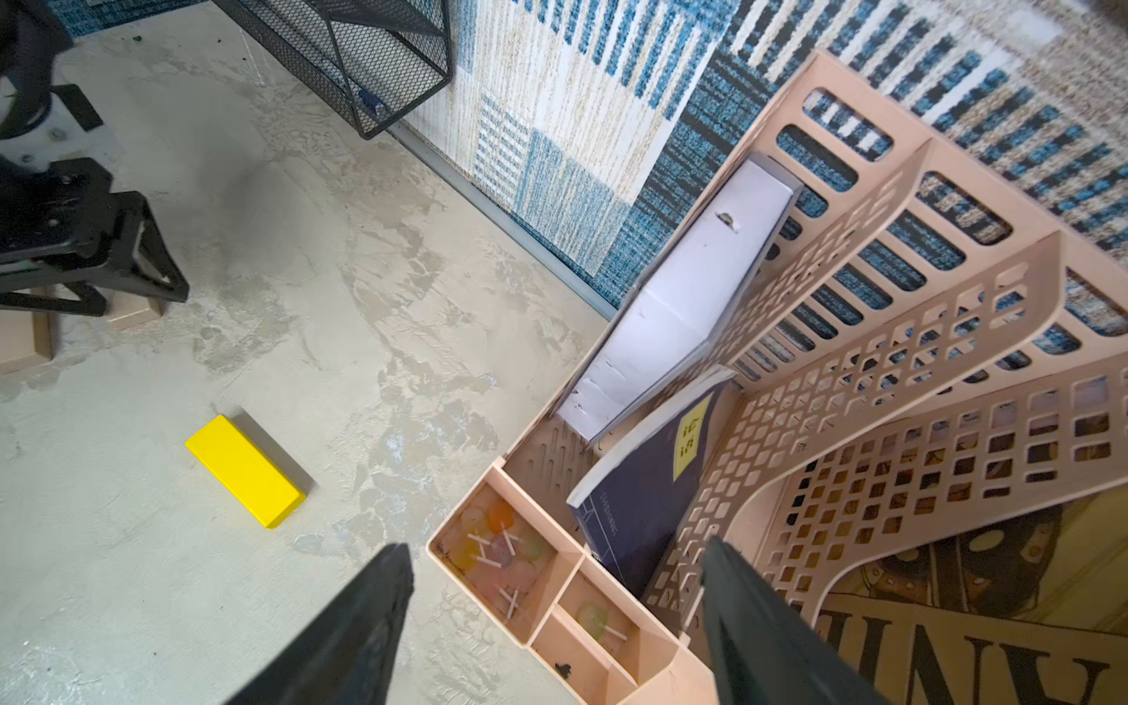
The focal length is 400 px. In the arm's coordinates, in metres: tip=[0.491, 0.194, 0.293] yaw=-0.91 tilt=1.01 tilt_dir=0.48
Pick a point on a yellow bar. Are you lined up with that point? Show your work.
Yellow bar: pixel (221, 446)
Spot straight below the gripper: (477, 587)
Offset right in the picture: about -0.199 m
Offset up in the picture: about 0.088 m
Picture right, in the arm's axes = (cos(yaw), sin(yaw)) = (cos(-0.91), sin(-0.91)) = (0.614, -0.790)
Picture up, in the arm's axes = (-sin(yaw), cos(yaw)) = (0.790, 0.614)
Move = offset right * picture right + offset up * picture up = -0.199 * (0.614, -0.790) + 0.088 * (0.790, 0.614) = (-0.053, 0.211) m
New position = tip + move = (0.491, 0.194) + (-0.053, 0.211) = (0.438, 0.405) m
Length of the move = sqrt((-0.053)^2 + 0.211^2) = 0.218 m
Lined up (within 0.02 m)? 0.218 >= 0.02, so no
